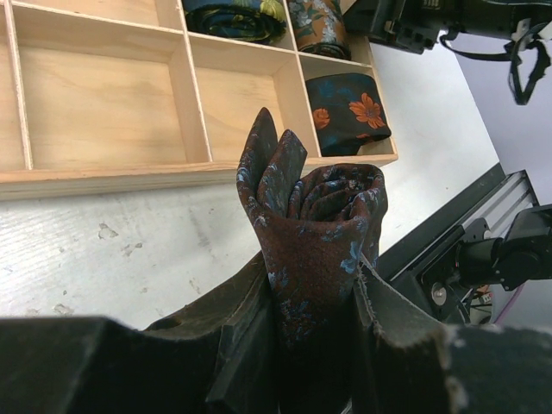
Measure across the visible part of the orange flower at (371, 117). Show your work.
Real size ~ 3.2 cm
Opposite edges: (360, 102), (379, 127)
Size in the image = sqrt((379 - 360)**2 + (127 - 102)**2) = 31 px
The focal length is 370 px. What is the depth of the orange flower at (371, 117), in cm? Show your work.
Depth = focal length * real size / size in the image = 370 * 3.2 / 31 = 38.2 cm
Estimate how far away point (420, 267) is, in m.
0.485
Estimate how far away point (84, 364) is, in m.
0.033
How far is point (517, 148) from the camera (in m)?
0.715
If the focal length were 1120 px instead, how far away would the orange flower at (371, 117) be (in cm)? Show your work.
Depth = focal length * real size / size in the image = 1120 * 3.2 / 31 = 115.6 cm
